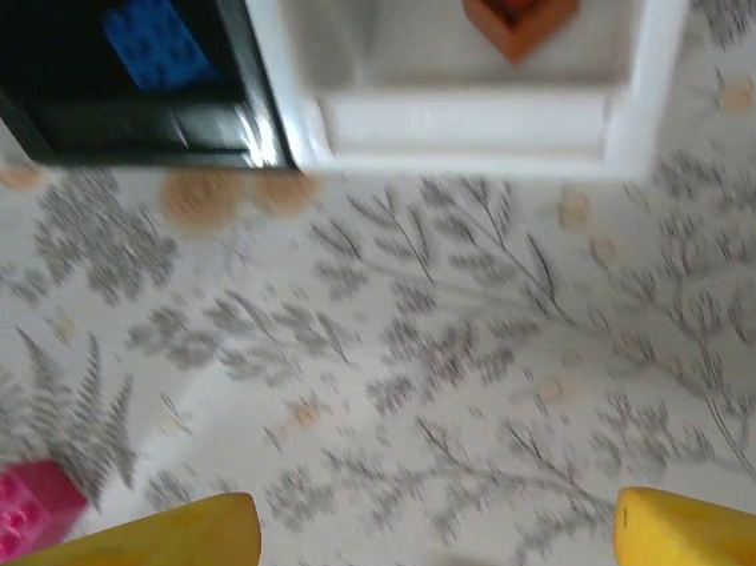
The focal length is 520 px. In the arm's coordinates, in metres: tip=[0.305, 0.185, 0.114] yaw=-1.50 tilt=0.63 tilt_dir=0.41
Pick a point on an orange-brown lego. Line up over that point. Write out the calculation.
Orange-brown lego: at (516, 25)
Spot straight below the gripper: (499, 456)
Offset right in the picture: about 0.016 m
Offset up in the picture: about 0.151 m
Picture right, in the arm's axes = (cos(yaw), sin(yaw)) = (cos(-1.50), sin(-1.50)) = (0.071, -0.997)
Picture up, in the arm's axes = (-sin(yaw), cos(yaw)) = (0.997, 0.071)
Move = offset right * picture right + offset up * picture up = 0.016 * (0.071, -0.997) + 0.151 * (0.997, 0.071) = (0.152, -0.005) m
Target = tip + move = (0.305, 0.185) + (0.152, -0.005) = (0.457, 0.180) m
Length of the move = sqrt(0.152^2 + (-0.005)^2) = 0.152 m
Lined up before the move (within 0.02 m)? 0.152 >= 0.02, so no
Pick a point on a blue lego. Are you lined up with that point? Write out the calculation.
Blue lego: at (147, 32)
Spot straight below the gripper: (499, 456)
Offset right in the picture: about -0.138 m
Offset up in the picture: about 0.177 m
Picture right, in the arm's axes = (cos(yaw), sin(yaw)) = (cos(-1.50), sin(-1.50)) = (0.071, -0.997)
Picture up, in the arm's axes = (-sin(yaw), cos(yaw)) = (0.997, 0.071)
Move = offset right * picture right + offset up * picture up = -0.138 * (0.071, -0.997) + 0.177 * (0.997, 0.071) = (0.167, 0.150) m
Target = tip + move = (0.305, 0.185) + (0.167, 0.150) = (0.472, 0.335) m
Length of the move = sqrt(0.167^2 + 0.150^2) = 0.224 m
Lined up (within 0.02 m)? 0.224 >= 0.02, so no
